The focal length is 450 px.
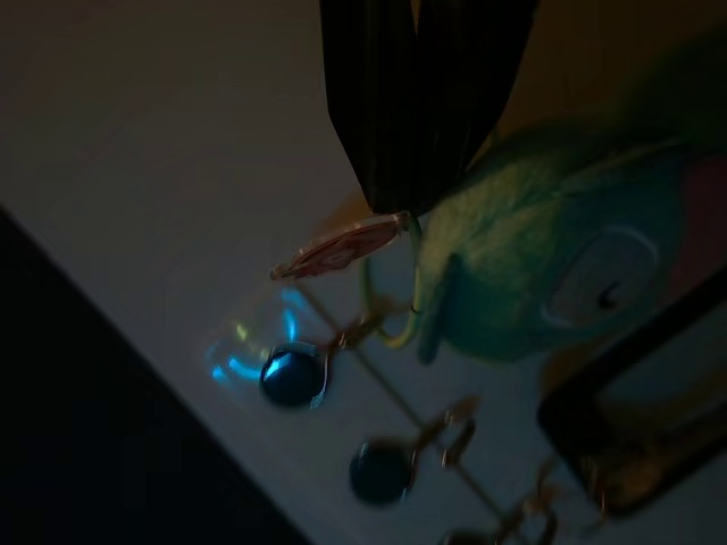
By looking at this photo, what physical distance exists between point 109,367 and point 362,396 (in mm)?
94

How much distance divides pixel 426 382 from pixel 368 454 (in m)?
0.035

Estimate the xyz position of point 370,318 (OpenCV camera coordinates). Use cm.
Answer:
(0.3, 1.3, 16.0)

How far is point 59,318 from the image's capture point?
6.56 inches

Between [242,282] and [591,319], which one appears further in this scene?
[242,282]

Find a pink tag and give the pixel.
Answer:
(342, 243)

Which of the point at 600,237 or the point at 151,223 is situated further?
the point at 151,223

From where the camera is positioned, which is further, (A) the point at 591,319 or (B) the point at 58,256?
(B) the point at 58,256

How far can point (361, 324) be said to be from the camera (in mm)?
160

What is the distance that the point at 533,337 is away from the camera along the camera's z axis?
0.100 meters

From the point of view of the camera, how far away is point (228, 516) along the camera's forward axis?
0.176 metres

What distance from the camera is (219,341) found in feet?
0.540

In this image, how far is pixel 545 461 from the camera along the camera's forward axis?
16.6cm

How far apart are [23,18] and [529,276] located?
0.174m

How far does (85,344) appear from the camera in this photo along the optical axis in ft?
0.551

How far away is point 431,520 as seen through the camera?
6.77 inches

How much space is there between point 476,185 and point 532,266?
0.018 metres

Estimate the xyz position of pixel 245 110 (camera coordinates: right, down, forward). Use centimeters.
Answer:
(-3.8, -5.6, 15.0)
